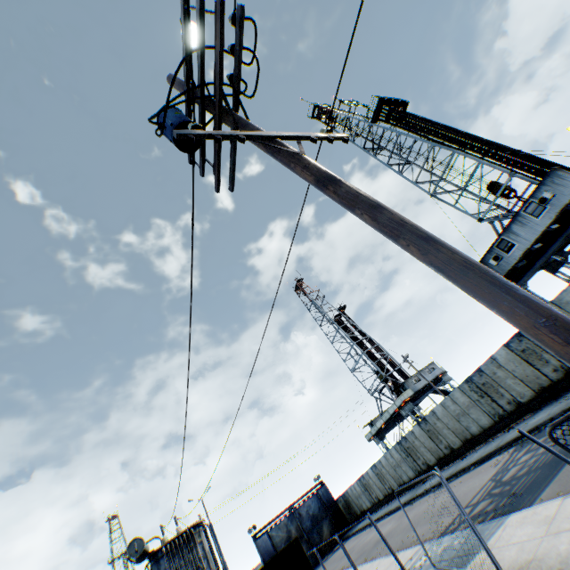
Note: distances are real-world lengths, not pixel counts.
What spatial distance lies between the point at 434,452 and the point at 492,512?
15638 millimetres

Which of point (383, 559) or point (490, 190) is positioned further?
point (490, 190)

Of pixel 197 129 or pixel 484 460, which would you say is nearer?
pixel 197 129

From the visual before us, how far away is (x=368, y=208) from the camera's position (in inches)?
95.1

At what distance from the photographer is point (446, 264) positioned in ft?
6.49

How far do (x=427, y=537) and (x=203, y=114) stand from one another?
18096 millimetres

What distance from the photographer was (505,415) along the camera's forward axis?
1808cm

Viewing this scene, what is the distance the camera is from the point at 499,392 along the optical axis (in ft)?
59.2

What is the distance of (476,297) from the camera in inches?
74.0

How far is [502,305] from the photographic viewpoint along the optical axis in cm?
175

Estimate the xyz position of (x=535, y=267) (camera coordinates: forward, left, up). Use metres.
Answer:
(18.86, -16.59, 1.15)

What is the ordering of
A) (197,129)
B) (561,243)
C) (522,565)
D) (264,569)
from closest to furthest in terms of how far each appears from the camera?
(197,129), (522,565), (264,569), (561,243)

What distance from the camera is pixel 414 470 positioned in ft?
84.9

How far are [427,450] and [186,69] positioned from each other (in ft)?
96.5

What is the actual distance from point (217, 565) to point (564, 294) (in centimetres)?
2203

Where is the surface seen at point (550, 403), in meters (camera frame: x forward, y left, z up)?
(15.52, -14.47, -6.42)

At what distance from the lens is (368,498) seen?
109 feet

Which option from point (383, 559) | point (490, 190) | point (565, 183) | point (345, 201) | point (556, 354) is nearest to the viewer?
point (556, 354)

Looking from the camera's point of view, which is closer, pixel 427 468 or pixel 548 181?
pixel 548 181

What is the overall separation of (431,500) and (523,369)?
10.1 metres

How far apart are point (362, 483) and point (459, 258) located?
40.0 m

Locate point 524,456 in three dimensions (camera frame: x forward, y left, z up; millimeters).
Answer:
(12375, -10383, -7444)

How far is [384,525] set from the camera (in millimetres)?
22938
